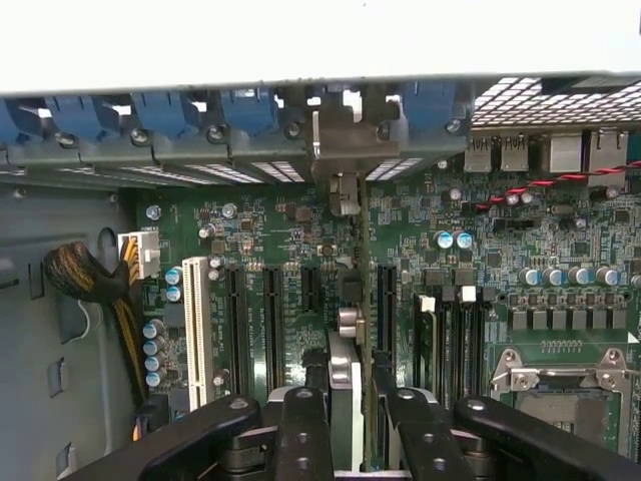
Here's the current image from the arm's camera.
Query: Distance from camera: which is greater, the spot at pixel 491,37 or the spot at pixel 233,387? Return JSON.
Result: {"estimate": "spot at pixel 233,387"}
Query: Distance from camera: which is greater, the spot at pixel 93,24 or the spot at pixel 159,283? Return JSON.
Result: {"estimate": "spot at pixel 159,283"}
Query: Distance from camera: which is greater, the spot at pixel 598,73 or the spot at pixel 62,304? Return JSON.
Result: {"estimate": "spot at pixel 62,304"}
